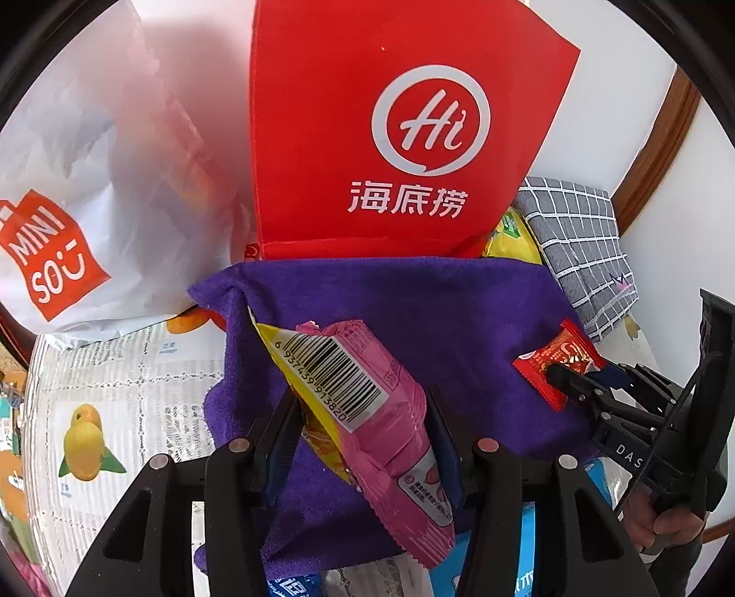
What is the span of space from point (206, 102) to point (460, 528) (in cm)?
36.4

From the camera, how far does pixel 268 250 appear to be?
207 mm

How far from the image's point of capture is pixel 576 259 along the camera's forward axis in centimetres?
29.2

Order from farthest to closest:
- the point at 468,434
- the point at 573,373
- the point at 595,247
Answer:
1. the point at 595,247
2. the point at 573,373
3. the point at 468,434

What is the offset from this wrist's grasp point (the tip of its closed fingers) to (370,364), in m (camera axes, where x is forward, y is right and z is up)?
(-0.039, 0.003, 0.020)

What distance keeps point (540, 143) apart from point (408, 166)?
12.5cm

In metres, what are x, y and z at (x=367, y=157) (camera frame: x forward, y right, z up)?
(0.160, 0.003, 0.103)

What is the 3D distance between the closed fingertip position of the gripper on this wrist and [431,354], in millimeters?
110

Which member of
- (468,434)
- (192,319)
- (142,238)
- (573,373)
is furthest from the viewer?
(192,319)

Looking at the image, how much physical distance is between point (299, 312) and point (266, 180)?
104 millimetres

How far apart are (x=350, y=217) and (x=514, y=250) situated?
7.72 inches

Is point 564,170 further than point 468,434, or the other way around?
point 564,170

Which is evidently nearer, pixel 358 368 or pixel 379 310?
pixel 358 368

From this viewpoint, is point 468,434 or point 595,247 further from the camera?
point 595,247

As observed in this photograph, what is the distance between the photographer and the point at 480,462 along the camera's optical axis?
0.067 meters

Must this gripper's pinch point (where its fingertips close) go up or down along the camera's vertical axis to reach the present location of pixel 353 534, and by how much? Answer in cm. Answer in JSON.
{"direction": "down", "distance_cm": 9.2}

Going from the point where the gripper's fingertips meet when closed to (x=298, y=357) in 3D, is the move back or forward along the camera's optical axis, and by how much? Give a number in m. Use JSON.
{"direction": "back", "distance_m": 0.040}

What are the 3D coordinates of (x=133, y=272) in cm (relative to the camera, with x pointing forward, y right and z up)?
(13.4, -14.5, 3.0)

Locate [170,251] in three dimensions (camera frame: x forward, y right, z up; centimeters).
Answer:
(15.2, -12.6, 4.5)

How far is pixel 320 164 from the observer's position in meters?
0.157

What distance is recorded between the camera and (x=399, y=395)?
89mm

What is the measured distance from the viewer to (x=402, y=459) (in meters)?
0.081

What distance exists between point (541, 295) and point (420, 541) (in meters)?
0.285

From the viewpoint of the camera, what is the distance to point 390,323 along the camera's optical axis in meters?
0.234

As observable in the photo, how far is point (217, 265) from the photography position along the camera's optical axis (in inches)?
7.87

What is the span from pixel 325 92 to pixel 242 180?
15.7 centimetres

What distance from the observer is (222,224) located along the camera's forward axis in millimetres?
192
